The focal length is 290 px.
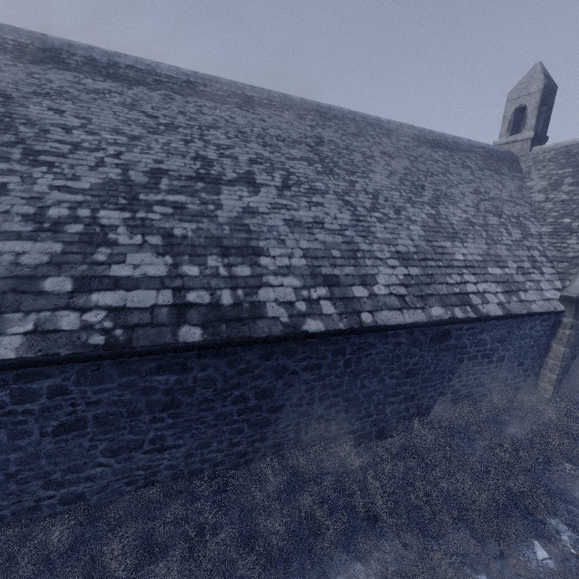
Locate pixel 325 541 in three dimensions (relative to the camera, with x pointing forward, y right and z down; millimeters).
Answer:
(4328, 534, 3767)

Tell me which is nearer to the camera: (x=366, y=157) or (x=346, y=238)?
(x=346, y=238)

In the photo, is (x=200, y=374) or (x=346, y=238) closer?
(x=200, y=374)

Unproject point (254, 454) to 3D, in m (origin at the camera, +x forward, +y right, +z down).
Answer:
(5.33, -0.64, 3.04)

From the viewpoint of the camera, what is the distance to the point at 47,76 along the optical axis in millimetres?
7059

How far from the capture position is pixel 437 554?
404cm

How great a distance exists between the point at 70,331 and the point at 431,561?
5739mm

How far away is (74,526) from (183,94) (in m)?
10.1

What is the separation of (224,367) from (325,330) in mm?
1798

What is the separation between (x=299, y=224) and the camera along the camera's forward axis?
6.45 meters

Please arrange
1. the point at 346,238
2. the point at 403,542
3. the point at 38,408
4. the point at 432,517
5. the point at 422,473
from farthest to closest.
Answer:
the point at 346,238 > the point at 422,473 > the point at 432,517 > the point at 403,542 > the point at 38,408

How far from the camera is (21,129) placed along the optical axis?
18.7 ft

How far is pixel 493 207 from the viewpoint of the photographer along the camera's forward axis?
33.7ft

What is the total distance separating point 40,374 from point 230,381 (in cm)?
251

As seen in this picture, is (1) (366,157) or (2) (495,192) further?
(2) (495,192)

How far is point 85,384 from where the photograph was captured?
397cm

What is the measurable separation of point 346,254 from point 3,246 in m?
5.81

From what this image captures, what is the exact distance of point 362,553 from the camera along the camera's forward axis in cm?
416

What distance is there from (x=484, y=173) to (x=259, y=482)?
13612 mm

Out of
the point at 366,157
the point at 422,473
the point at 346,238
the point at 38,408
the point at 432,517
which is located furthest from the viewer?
the point at 366,157

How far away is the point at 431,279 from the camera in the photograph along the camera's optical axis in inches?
270

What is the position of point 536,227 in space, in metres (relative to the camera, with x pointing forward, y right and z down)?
(10.49, 8.97, -2.25)

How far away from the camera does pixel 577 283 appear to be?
26.7 ft
